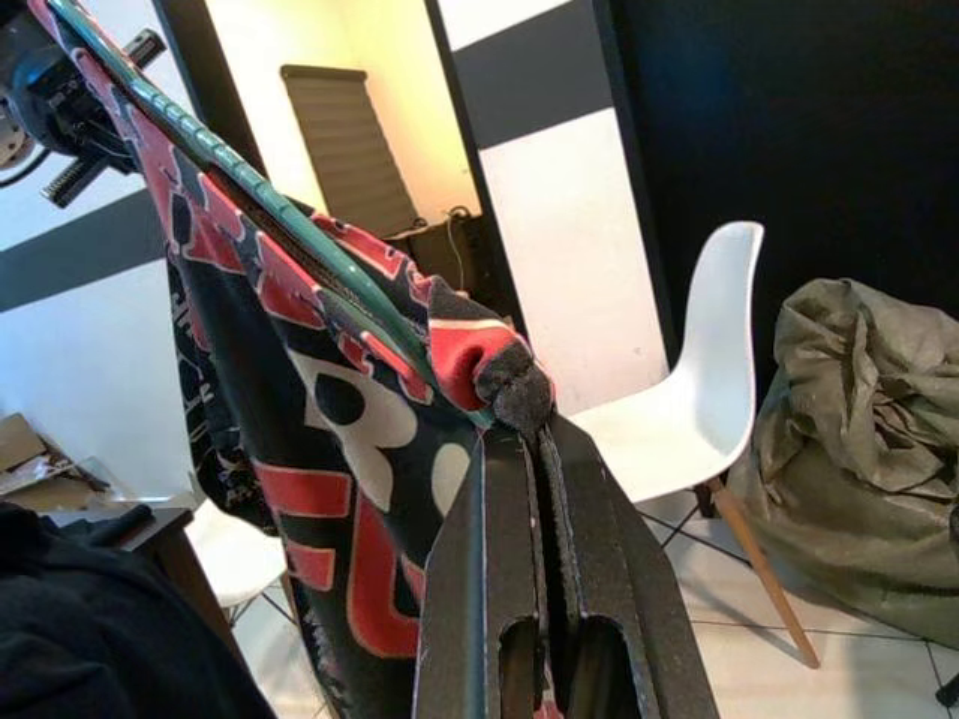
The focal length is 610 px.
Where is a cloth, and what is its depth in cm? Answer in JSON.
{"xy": [844, 480], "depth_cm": 97.5}
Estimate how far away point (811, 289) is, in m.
1.130
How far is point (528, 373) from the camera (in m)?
0.096
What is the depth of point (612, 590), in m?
0.068
